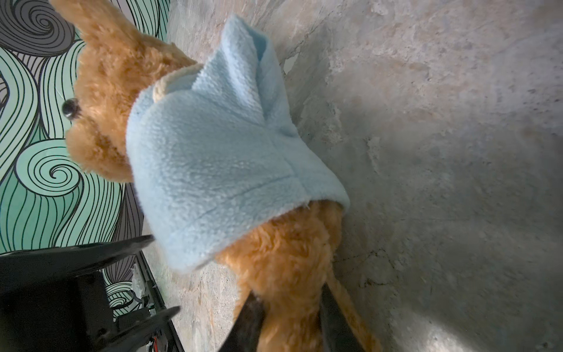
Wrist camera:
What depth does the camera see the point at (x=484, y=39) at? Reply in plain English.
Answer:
The distance between the lens and the point at (x=484, y=39) is 0.097 metres.
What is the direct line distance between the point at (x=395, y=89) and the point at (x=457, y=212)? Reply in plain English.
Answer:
The actual distance between the point at (x=395, y=89) and the point at (x=457, y=212) is close to 0.074 metres.
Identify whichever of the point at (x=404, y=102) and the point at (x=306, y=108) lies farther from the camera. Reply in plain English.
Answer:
As for the point at (x=404, y=102) and the point at (x=306, y=108), the farther away is the point at (x=306, y=108).
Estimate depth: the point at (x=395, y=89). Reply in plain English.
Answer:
The point at (x=395, y=89) is at a depth of 0.123 metres.
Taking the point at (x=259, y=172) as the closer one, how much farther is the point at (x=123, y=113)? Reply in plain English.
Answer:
The distance from the camera to the point at (x=123, y=113) minus the distance to the point at (x=259, y=172) comes out to 0.048 metres.
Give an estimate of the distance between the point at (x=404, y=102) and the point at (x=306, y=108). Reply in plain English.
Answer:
Straight-line distance, the point at (x=404, y=102) to the point at (x=306, y=108): 0.078 metres.
